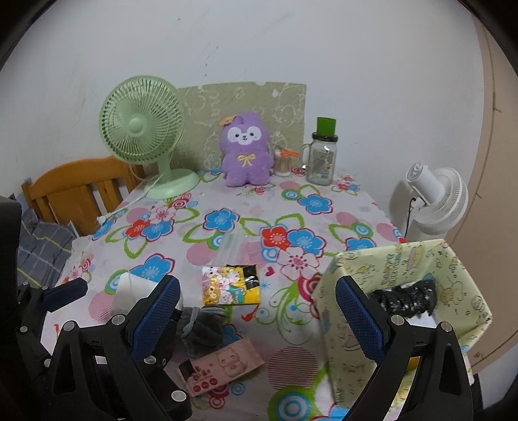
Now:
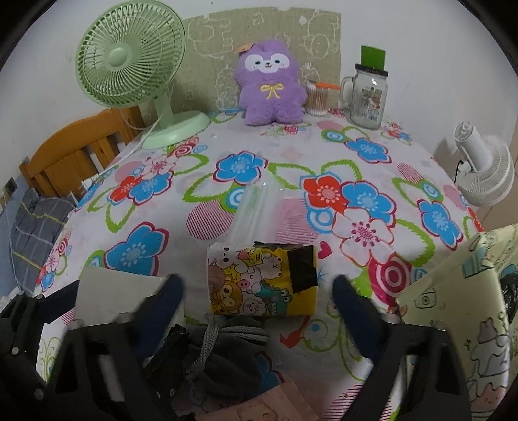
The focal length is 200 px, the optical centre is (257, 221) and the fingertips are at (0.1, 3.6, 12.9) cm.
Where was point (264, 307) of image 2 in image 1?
[232, 297]
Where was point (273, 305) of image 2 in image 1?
[236, 297]
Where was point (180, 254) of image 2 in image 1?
[183, 273]
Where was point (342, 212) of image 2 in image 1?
[284, 249]
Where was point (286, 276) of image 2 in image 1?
[242, 280]
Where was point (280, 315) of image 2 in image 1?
[240, 303]
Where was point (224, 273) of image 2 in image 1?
[210, 280]
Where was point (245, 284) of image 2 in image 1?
[221, 285]
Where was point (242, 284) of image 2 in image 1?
[220, 285]
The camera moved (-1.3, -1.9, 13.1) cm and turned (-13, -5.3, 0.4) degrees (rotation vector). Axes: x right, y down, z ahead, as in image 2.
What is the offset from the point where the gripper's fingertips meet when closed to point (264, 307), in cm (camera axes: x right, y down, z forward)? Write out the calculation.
Same point in image 1: (232, 297)
Lens distortion: small
Without the rotation = (232, 297) rotated by (13, 5.3, -0.4) degrees = (252, 248)
Shift in y = 248 − 307 = -59 px
Pixels from centre = 248 − 221 = 27 px
Depth = (focal length × move down − pixels from centre × move ahead) ÷ shift = (200 × (-1.9) − 27 × 13.1) ÷ (-59) = (-380 − 353.7) ÷ (-59) = -733.7 ÷ (-59) = 12.4 cm
Right of the camera ≈ 0.5 cm
Down from the camera ≈ 5.6 cm
From the fingertips = (right, down, depth) − fingertips = (0.5, 5.6, 12.4) − (0.1, 3.6, 12.9) = (0.4, 2.0, -0.5) cm
Between the fingers? maybe
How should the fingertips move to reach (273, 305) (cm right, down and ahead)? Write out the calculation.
Same point in image 1: (236, 297)
Lens distortion: small
Without the rotation = (236, 297) rotated by (13, 5.3, -0.4) degrees = (256, 248)
Shift in y = 248 − 305 = -57 px
Pixels from centre = 248 − 221 = 27 px
Depth = (focal length × move down − pixels from centre × move ahead) ÷ shift = (200 × (-1.9) − 27 × 13.1) ÷ (-57) = (-380 − 353.7) ÷ (-57) = -733.7 ÷ (-57) = 12.9 cm
Right of the camera ≈ 1.1 cm
Down from the camera ≈ 5.8 cm
From the fingertips = (right, down, depth) − fingertips = (1.1, 5.8, 12.9) − (0.1, 3.6, 12.9) = (1.0, 2.2, 0.0) cm
Between the fingers? no
